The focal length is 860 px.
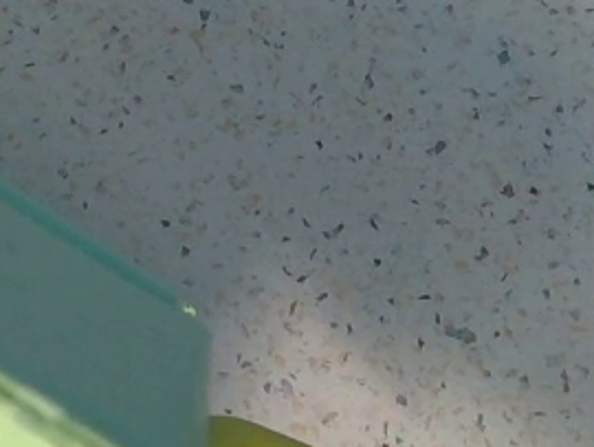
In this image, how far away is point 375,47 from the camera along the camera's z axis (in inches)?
9.10

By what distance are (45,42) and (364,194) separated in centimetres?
9.3

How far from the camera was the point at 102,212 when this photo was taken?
0.701ft

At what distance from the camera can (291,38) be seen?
0.229 m

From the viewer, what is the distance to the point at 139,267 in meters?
0.212

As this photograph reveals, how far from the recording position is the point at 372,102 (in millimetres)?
228

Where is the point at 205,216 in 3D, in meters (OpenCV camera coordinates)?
(-0.023, -0.002, 0.216)

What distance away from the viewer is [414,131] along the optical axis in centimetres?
22.7

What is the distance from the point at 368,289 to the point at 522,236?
41 millimetres

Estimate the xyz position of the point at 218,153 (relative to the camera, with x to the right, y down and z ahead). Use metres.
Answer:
(-0.020, -0.018, 0.220)

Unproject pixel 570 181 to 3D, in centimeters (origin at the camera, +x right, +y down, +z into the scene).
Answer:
(6.9, -1.1, 22.9)

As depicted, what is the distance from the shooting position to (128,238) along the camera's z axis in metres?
0.213

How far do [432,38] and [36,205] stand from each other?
0.113 m

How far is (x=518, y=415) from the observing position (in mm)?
215

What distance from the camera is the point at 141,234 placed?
8.41 inches

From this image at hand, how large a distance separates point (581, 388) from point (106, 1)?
154mm

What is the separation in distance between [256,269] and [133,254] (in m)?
0.031
